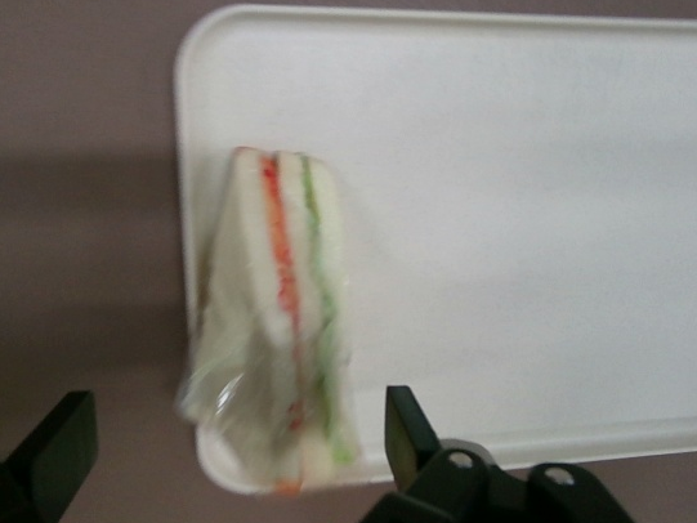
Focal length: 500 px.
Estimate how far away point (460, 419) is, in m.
0.314
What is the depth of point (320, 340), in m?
0.226
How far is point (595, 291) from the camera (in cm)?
30.4
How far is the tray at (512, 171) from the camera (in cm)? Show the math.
Physical span ≈ 24.8 cm
Edges: (446, 13), (446, 436)
Apparent span = 436 - 13 = 423 px
Depth = focal length * physical span / apparent span = 500 * 24.8 / 423 = 29.3 cm
